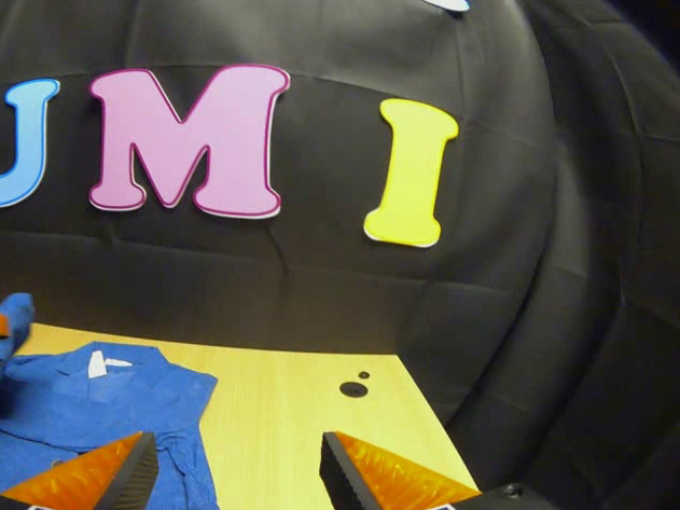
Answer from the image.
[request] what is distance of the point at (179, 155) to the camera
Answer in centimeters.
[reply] Its depth is about 54.1 centimeters.
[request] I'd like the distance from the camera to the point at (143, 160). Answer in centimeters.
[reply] The depth is 52.7 centimeters.
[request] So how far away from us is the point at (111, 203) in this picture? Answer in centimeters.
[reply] The depth is 53.4 centimeters.
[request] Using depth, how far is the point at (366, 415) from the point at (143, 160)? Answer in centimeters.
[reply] I'd say 65.1 centimeters.
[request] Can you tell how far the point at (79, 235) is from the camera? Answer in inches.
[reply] 21.2 inches from the camera.
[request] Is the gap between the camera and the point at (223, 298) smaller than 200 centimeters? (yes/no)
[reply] yes
